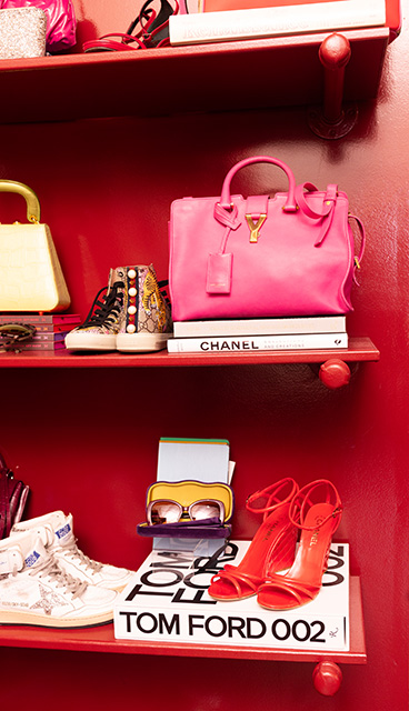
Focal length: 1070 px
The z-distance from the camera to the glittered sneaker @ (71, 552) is 185.8 cm.
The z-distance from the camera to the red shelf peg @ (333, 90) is 169.7 cm.
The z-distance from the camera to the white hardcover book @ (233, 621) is 163.2 cm.
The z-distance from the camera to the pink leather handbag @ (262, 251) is 165.7 cm.
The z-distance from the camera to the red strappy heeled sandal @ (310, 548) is 177.6 cm.
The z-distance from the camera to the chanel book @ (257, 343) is 166.4 cm.
